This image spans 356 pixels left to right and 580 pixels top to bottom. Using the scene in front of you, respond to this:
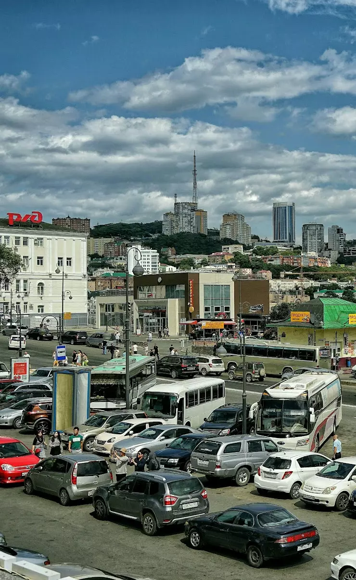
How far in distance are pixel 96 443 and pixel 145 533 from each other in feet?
34.2

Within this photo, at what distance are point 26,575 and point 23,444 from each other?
17.0m

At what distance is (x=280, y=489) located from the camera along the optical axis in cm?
1986

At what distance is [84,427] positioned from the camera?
2823cm

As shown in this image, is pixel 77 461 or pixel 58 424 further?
pixel 58 424

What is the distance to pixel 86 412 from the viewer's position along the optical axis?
3058cm

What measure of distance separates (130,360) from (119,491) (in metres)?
19.3

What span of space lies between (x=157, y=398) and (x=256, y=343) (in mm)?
25475

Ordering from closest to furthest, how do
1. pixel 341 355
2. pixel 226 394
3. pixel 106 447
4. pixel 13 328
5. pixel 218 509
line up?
pixel 218 509 < pixel 106 447 < pixel 226 394 < pixel 341 355 < pixel 13 328

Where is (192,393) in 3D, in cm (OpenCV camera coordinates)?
(70, 493, 3192)

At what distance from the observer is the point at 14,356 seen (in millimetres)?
61750

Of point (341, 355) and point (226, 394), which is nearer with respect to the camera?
point (226, 394)

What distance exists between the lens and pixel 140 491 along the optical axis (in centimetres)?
1644

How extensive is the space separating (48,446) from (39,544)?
40.4ft

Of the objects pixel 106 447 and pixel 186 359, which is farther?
pixel 186 359

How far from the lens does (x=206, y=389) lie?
3328 cm

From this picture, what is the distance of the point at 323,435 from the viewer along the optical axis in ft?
93.9

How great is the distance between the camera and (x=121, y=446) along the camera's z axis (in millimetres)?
24422

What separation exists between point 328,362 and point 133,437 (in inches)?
1206

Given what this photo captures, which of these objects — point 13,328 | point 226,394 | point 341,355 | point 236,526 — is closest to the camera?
point 236,526

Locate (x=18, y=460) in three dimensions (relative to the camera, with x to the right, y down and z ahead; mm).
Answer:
(-5214, 5583, 21812)

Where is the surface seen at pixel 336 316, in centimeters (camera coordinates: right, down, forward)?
(1422, 242, 5984)

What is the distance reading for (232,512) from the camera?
14414 mm
